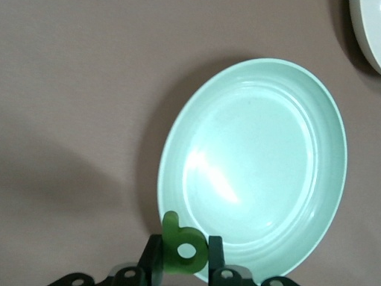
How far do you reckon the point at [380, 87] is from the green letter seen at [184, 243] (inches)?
Approximately 12.4 in.
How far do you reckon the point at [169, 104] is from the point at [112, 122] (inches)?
Approximately 1.8 in.
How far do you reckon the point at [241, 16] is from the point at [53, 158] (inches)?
Approximately 7.4 in.
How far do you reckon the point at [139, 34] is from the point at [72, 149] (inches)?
Approximately 3.8 in.
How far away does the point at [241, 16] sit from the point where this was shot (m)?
0.248 m.
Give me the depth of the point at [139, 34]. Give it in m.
0.214 m or so.
